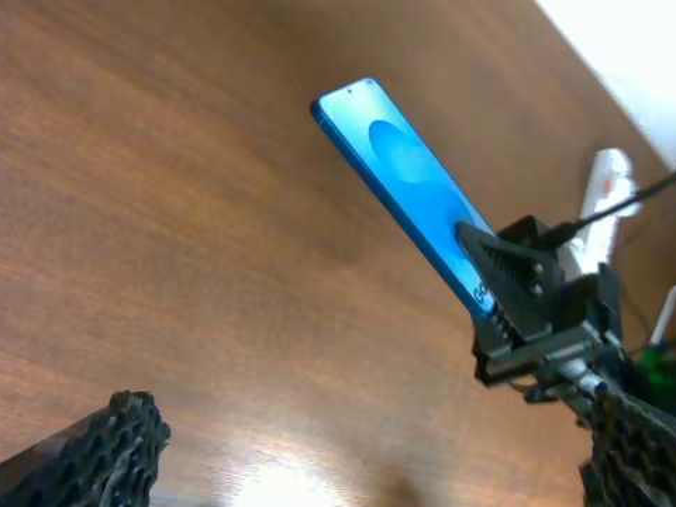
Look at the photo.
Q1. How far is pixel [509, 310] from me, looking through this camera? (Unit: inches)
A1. about 10.4 inches

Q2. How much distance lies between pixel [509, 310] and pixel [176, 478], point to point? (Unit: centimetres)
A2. about 30.8 centimetres

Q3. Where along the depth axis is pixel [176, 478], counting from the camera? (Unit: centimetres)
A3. about 39.1 centimetres

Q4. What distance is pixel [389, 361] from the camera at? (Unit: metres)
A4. about 0.496 metres

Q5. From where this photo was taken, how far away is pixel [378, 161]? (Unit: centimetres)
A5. about 26.1 centimetres

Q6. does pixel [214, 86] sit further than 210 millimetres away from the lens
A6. yes

